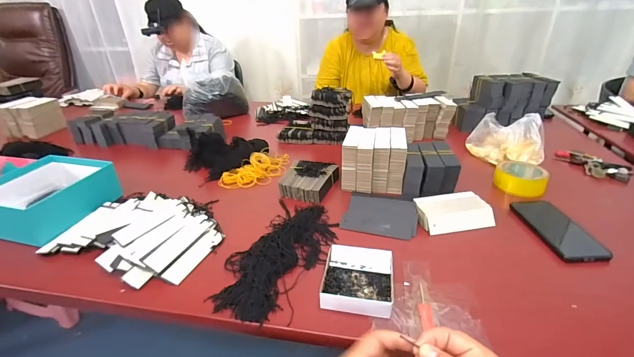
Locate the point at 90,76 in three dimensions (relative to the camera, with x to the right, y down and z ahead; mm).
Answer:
(-1520, -680, 2146)

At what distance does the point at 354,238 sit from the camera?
59.0 cm

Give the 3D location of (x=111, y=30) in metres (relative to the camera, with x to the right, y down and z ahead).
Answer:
(-1.268, -0.910, 1.984)

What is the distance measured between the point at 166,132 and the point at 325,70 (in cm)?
87.1

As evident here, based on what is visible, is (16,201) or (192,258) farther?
(16,201)

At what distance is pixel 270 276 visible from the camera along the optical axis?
1.606ft

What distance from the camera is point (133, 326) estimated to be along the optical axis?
1.27 m

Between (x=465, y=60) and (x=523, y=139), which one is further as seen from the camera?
(x=465, y=60)

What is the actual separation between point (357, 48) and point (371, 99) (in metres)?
0.60

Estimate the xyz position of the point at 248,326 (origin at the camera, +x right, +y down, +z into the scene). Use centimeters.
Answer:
(-9.1, 19.6, 43.0)

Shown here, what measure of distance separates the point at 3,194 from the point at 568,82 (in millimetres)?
2316

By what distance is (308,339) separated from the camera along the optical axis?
16.74 inches

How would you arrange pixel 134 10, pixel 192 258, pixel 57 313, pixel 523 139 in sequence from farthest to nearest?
pixel 134 10 → pixel 57 313 → pixel 523 139 → pixel 192 258

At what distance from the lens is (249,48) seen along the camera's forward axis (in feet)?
6.52

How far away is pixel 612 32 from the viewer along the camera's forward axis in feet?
5.28

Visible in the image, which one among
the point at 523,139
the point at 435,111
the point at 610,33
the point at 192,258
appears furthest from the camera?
the point at 610,33

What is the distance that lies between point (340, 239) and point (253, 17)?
1725mm

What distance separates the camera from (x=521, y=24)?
64.29 inches

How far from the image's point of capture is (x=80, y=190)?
0.63 metres

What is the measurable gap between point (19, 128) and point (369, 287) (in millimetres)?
1249

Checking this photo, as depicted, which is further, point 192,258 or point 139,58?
point 139,58

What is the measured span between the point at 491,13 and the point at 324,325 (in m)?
1.77

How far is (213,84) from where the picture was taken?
1157mm
